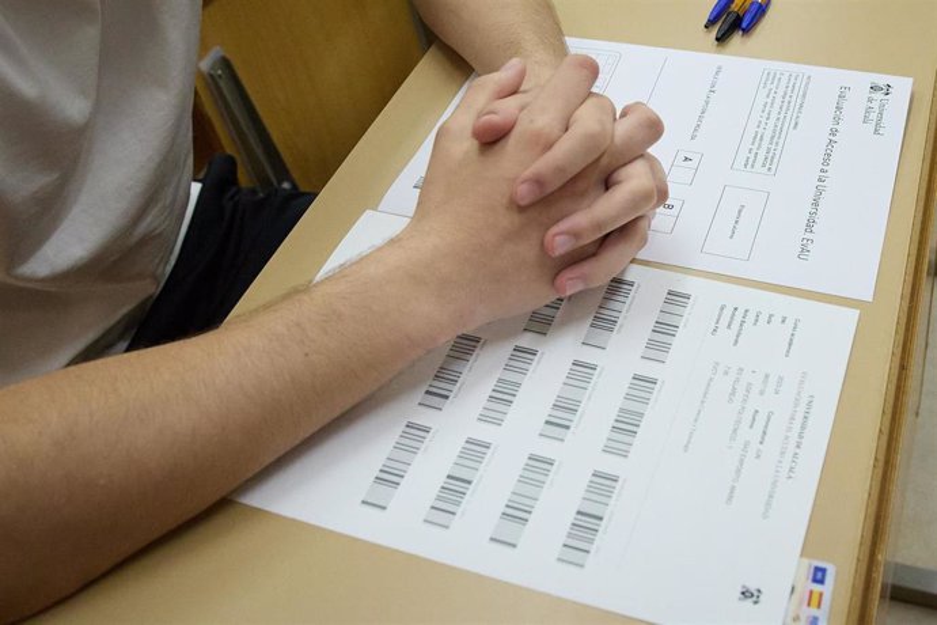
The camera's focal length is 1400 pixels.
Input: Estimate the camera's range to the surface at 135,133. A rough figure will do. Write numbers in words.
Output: nine hundred thirty-eight millimetres
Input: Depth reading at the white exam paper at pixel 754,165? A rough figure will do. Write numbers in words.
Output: eight hundred sixty-four millimetres
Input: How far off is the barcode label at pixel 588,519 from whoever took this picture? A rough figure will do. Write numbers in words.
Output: seven hundred thirteen millimetres
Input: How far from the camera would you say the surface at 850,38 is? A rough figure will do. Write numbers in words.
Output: nine hundred forty-two millimetres
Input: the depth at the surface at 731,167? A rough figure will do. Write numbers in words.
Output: eight hundred sixty-seven millimetres
